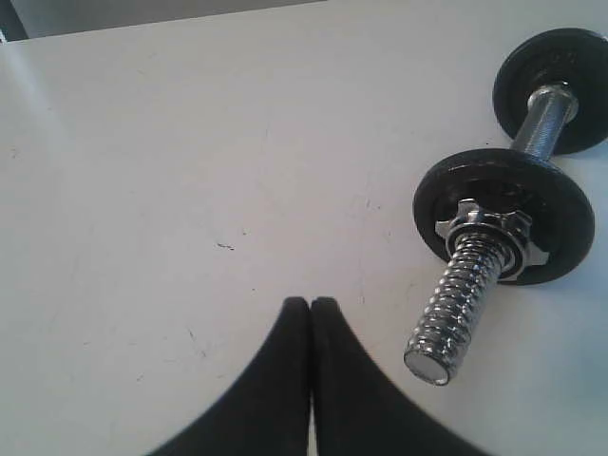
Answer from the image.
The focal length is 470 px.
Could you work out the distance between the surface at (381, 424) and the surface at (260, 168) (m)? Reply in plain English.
About 0.32 meters, straight-line.
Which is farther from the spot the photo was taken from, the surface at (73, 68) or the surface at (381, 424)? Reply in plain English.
It would be the surface at (73, 68).
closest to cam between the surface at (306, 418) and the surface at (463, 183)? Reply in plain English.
The nearer one is the surface at (306, 418).
